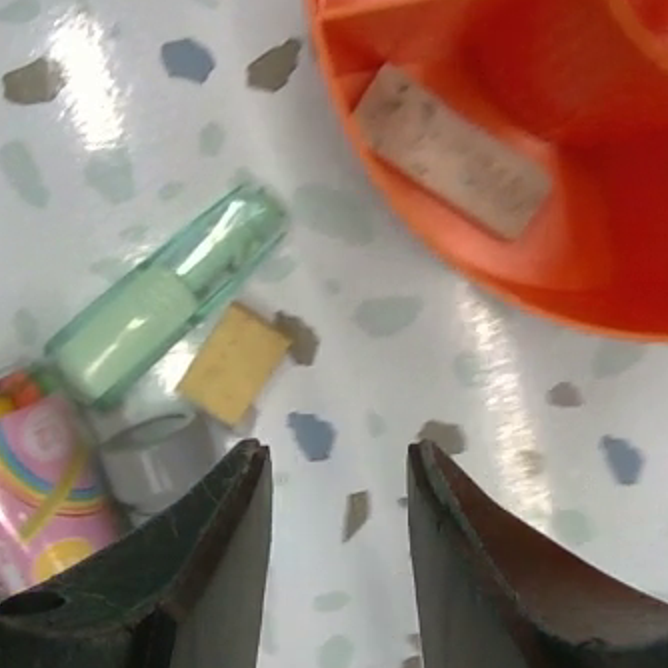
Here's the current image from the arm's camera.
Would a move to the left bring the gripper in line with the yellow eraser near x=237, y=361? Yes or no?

yes

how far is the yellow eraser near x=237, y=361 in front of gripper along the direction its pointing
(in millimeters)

71 millimeters

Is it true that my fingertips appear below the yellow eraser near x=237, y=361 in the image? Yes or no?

yes

